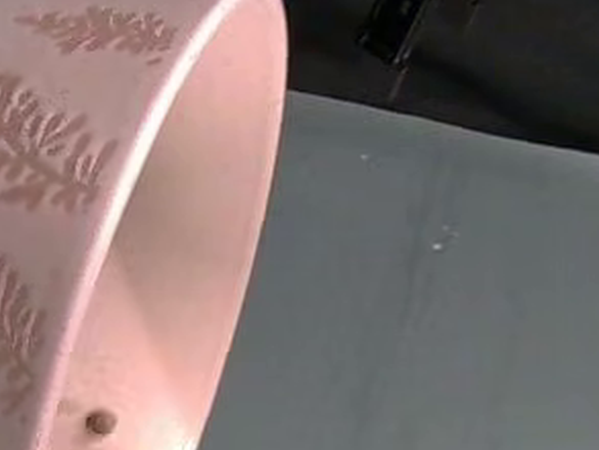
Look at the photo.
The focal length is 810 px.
Prompt: what's the real distance the surface at (x=550, y=438) to the surface at (x=135, y=1)
Roughly is fine. Use a full sentence.
Response: The direct distance between the surface at (x=550, y=438) and the surface at (x=135, y=1) works out to 0.82 m.

Prompt: If you stretched a string from the surface at (x=350, y=383) straight to the surface at (x=362, y=158), how long would it be? Roughly is fine. Use a full sentence.
Response: Measured in 3D, the distance from the surface at (x=350, y=383) to the surface at (x=362, y=158) is 0.28 m.

Prompt: Measure the surface at (x=342, y=428) to the surface at (x=219, y=271), straight line. Roughly is fine. Use a full sentence.
Response: In the real scene, the surface at (x=342, y=428) and the surface at (x=219, y=271) are separated by 0.65 m, point to point.

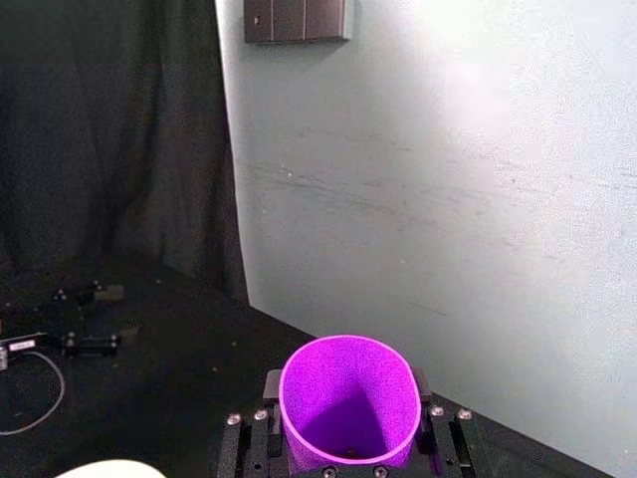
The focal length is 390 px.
Prompt: what's the real distance the surface at (x=350, y=125) to the surface at (x=201, y=258)
Roughly is fine. Use a full sentence.
Response: The direct distance between the surface at (x=350, y=125) and the surface at (x=201, y=258) works out to 0.53 m.

Prompt: If you stretched a string from the surface at (x=66, y=462) straight to the surface at (x=217, y=364), how long would it be? Roughly is fine. Use a full sentence.
Response: Measured in 3D, the distance from the surface at (x=66, y=462) to the surface at (x=217, y=364) is 0.20 m.

Prompt: Measure the surface at (x=189, y=334) to the surface at (x=333, y=203), straight line. Roughly is fine. Use a full sentence.
Response: In the real scene, the surface at (x=189, y=334) and the surface at (x=333, y=203) are separated by 0.44 m, point to point.

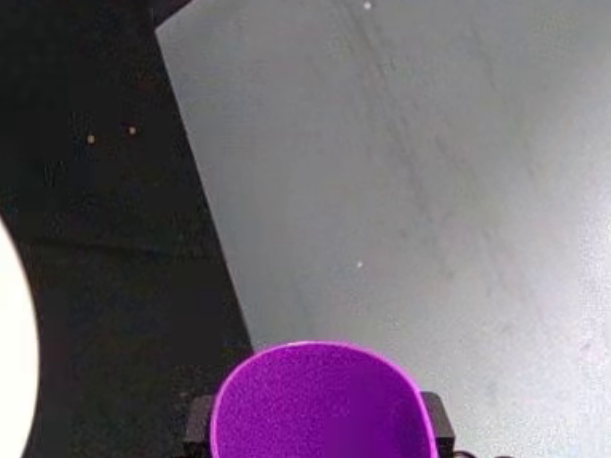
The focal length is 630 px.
Prompt: what's the real distance the surface at (x=583, y=358) to the surface at (x=495, y=380)
Roughly is fine. Use a full sentence.
Response: The direct distance between the surface at (x=583, y=358) and the surface at (x=495, y=380) works out to 0.10 m.

Prompt: If you stretched a string from the surface at (x=453, y=174) straight to the surface at (x=579, y=117), how long would it be? Roughly is fine. Use a full sentence.
Response: Measured in 3D, the distance from the surface at (x=453, y=174) to the surface at (x=579, y=117) is 0.16 m.

Prompt: Measure the surface at (x=361, y=106) to the surface at (x=339, y=214), straight line. Roughly is fine. Use a full sentence.
Response: In the real scene, the surface at (x=361, y=106) and the surface at (x=339, y=214) are separated by 0.15 m, point to point.

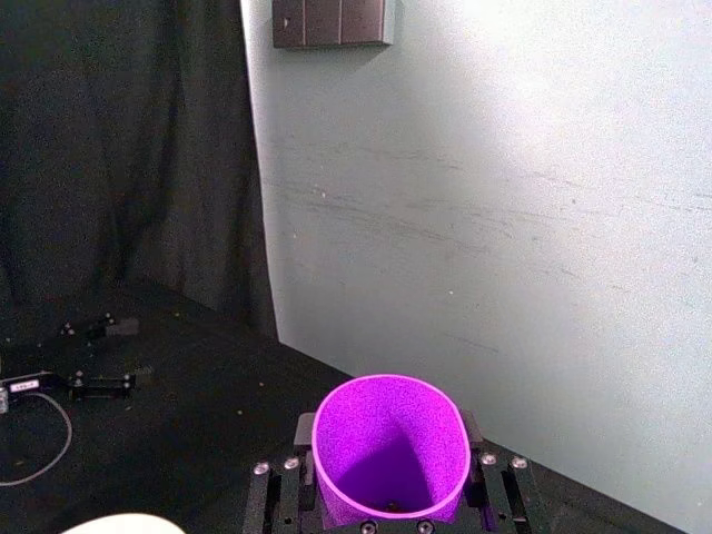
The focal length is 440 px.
Prompt: what's the real distance the surface at (x=134, y=403) to the surface at (x=597, y=26)
Roughly is fine. Use a full sentence.
Response: The direct distance between the surface at (x=134, y=403) and the surface at (x=597, y=26) works out to 0.80 m.

Prompt: If you stretched a string from the surface at (x=35, y=498) straight to the surface at (x=211, y=108), how long would it be? Roughly is fine. Use a full sentence.
Response: Measured in 3D, the distance from the surface at (x=35, y=498) to the surface at (x=211, y=108) is 0.76 m.

Prompt: Measure the surface at (x=233, y=365) to the surface at (x=381, y=165), straight line. Roughly is fine. Use a full sentence.
Response: In the real scene, the surface at (x=233, y=365) and the surface at (x=381, y=165) are separated by 0.46 m, point to point.

